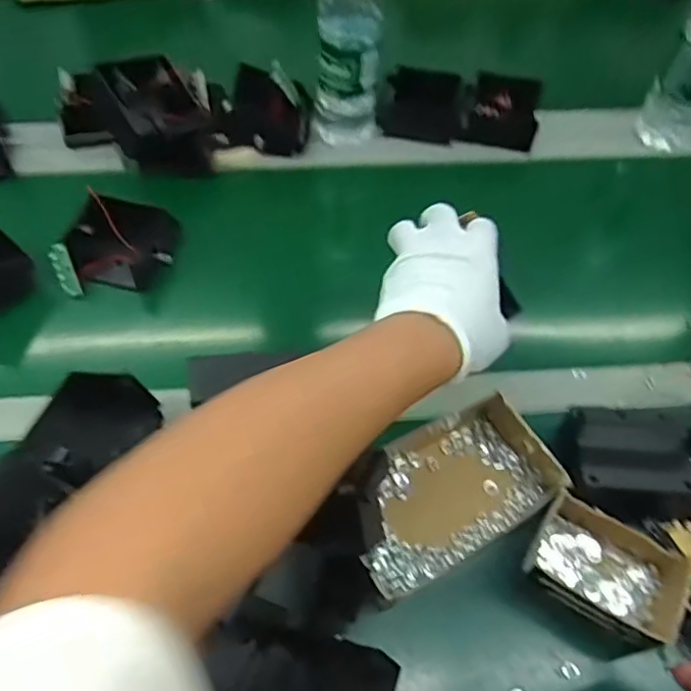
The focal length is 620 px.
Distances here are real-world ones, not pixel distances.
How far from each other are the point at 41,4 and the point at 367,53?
1.775 feet

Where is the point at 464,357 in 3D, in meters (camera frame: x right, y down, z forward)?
(0.075, 0.010, 0.402)

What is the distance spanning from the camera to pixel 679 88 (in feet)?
2.355

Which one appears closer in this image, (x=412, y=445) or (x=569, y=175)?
(x=412, y=445)

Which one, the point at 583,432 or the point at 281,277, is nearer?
the point at 583,432

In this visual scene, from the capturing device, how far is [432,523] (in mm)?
491

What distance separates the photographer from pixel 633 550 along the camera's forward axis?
1.556 ft

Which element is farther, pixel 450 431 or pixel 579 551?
pixel 450 431

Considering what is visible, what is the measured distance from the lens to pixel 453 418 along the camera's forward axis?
21.35 inches

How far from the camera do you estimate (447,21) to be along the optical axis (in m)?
1.078

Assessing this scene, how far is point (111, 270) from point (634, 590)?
54.6cm

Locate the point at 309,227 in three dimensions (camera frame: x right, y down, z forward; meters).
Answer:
(-0.048, -0.148, 0.839)

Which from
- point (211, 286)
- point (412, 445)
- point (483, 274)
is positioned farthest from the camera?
point (211, 286)

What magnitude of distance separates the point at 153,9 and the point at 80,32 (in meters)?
0.113

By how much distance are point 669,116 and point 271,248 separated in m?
0.485

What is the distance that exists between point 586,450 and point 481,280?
0.157m

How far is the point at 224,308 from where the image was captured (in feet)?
2.941

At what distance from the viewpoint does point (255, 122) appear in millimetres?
727

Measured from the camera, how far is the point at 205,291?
2.855ft

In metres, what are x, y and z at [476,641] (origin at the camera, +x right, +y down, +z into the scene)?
(0.096, 0.218, 0.437)

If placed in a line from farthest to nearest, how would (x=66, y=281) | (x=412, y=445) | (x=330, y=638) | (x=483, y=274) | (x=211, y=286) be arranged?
(x=211, y=286)
(x=66, y=281)
(x=412, y=445)
(x=483, y=274)
(x=330, y=638)

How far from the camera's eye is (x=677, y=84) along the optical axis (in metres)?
0.715

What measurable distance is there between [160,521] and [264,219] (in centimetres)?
61.3
